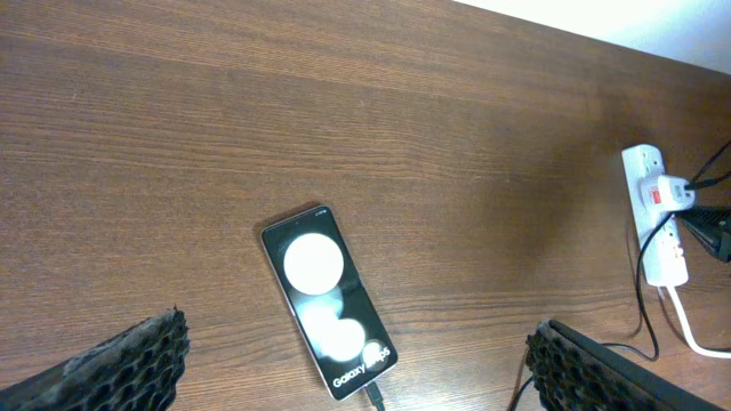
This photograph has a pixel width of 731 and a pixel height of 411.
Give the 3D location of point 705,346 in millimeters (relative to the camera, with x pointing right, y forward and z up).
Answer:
(506, 548, -209)

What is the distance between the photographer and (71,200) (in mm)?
288

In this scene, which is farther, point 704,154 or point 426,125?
point 704,154

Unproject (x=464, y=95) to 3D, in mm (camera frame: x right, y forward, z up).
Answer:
(124, 467, 140)

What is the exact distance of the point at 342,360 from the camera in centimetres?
32.9

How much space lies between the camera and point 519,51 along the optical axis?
1.720 feet

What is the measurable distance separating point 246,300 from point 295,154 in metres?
0.144

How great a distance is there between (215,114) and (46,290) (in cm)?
19.1

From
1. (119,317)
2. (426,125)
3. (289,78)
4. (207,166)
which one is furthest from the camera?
(426,125)

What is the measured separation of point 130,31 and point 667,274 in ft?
2.307

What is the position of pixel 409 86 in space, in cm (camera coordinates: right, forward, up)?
(5.1, 43.7, 14.2)

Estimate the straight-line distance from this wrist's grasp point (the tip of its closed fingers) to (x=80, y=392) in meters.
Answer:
0.058

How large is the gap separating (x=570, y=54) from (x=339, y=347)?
1.803 ft

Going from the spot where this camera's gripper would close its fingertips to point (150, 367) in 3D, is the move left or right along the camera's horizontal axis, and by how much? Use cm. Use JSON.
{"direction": "left", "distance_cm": 4.6}

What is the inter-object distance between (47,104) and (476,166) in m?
0.423

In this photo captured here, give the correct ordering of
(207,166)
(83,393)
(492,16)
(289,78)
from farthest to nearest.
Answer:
(492,16) > (289,78) > (207,166) > (83,393)

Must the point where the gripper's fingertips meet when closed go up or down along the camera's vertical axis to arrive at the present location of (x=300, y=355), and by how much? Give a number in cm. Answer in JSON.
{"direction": "down", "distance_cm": 10.0}

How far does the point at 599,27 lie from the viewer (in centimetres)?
57.6

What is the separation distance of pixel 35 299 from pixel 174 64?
22.1cm

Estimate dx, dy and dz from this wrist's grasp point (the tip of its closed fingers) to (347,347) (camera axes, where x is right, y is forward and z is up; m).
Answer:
(-0.016, 0.239, -0.094)

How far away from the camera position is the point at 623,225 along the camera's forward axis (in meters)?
0.534

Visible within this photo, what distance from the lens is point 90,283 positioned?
282mm

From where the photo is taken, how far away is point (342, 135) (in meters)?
0.390

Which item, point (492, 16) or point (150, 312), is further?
point (492, 16)

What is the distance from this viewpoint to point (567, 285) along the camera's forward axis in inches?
18.42

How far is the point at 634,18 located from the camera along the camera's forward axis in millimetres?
561
